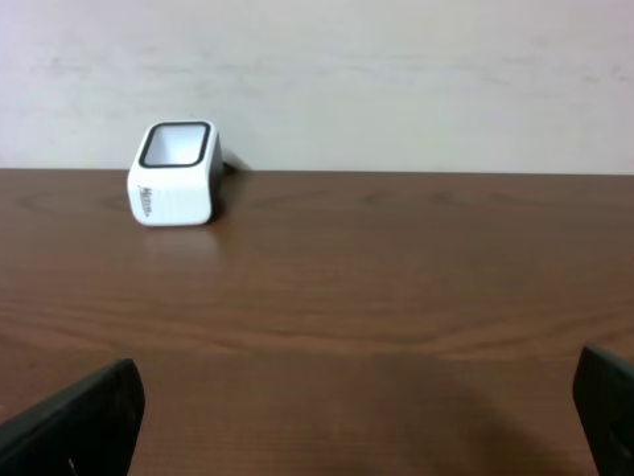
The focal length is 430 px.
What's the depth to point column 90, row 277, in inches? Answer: Estimated at 16.6 in.
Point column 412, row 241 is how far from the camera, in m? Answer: About 0.445 m from the camera.
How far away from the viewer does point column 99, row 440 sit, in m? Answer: Close to 0.081 m.
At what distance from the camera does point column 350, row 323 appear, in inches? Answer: Around 13.6 in.
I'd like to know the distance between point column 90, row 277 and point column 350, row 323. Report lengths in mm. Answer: About 255 mm, straight-line.
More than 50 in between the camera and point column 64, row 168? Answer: no
